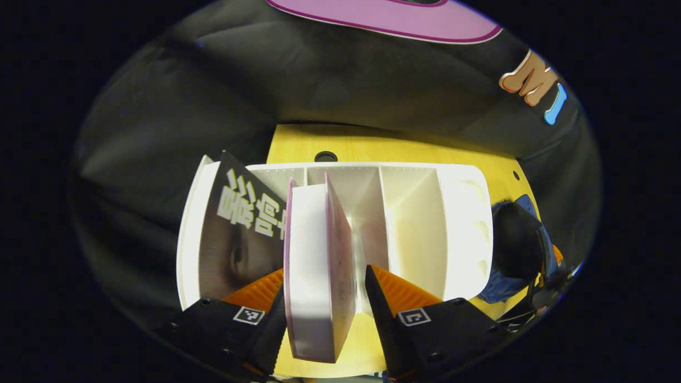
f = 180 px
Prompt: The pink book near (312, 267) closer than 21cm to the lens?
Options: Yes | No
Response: Yes

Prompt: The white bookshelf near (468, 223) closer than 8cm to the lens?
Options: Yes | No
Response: No

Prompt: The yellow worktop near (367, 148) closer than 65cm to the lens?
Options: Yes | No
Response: Yes

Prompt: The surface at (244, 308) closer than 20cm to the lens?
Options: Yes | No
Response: Yes

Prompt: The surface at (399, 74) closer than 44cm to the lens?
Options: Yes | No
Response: Yes

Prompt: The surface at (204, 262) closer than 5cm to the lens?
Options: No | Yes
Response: No

